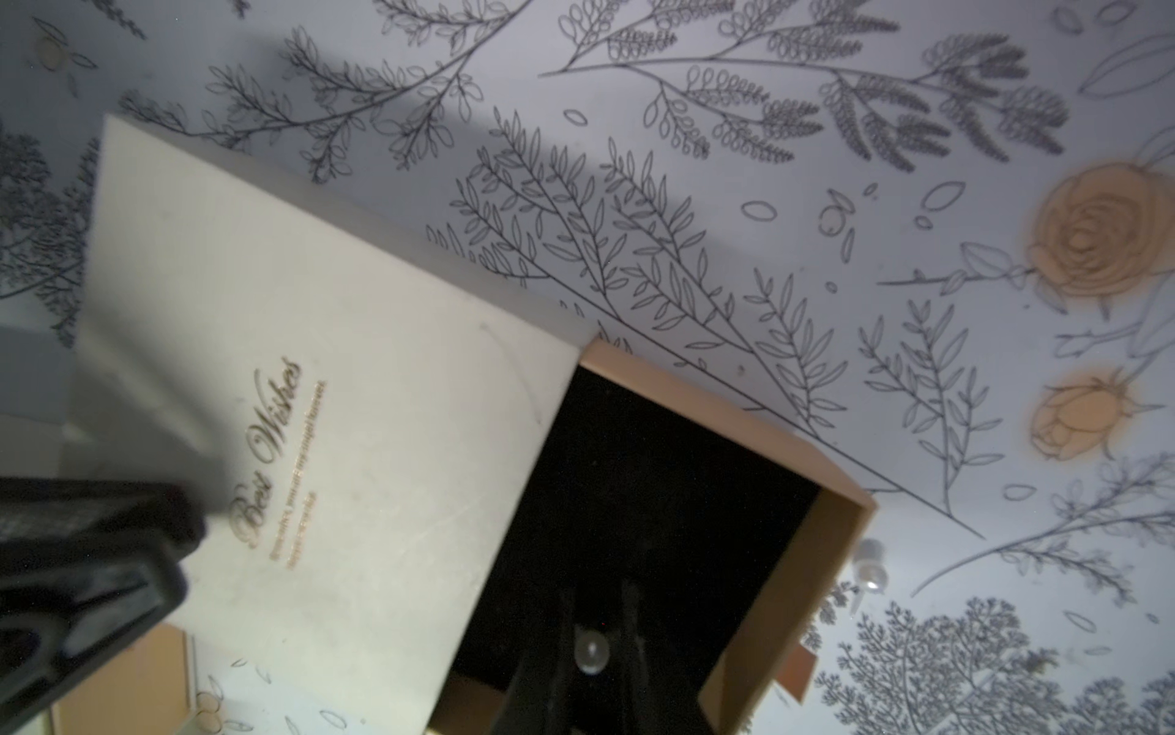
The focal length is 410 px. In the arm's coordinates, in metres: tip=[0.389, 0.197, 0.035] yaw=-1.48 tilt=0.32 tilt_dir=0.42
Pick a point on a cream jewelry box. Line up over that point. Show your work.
Cream jewelry box: at (316, 371)
Going straight down, the gripper lands at: (595, 604)
Error right in the image: about -0.053 m
Error up in the image: about 0.052 m
Image right, in the arm's axes = (cos(yaw), sin(yaw)) = (cos(-1.48), sin(-1.48)) = (0.091, -0.996)
Image up, in the arm's axes = (-sin(yaw), cos(yaw)) = (0.996, 0.091)
Move = error right * image right + error up * image up = -0.053 * (0.091, -0.996) + 0.052 * (0.996, 0.091) = (0.047, 0.058) m
New position = tip + move = (0.389, 0.197) + (0.047, 0.058) = (0.436, 0.255) m
Distance to move = sqrt(0.047^2 + 0.058^2) = 0.075 m
Lined up to begin with (within 0.02 m)? 0.075 >= 0.02, so no
